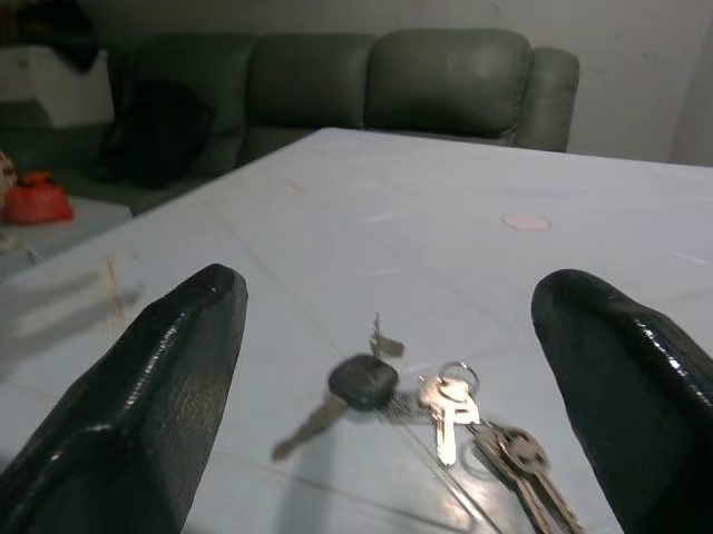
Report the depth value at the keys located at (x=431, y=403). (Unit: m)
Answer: Approximately 0.226 m
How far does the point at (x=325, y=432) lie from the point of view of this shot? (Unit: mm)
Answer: Approximately 211 mm
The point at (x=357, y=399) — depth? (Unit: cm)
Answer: Approximately 22.4 cm
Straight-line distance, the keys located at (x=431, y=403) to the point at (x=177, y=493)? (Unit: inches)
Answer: Approximately 7.0 in
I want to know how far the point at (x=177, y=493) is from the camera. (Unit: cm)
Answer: Approximately 6.6 cm
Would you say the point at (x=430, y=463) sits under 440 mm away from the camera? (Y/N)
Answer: Y
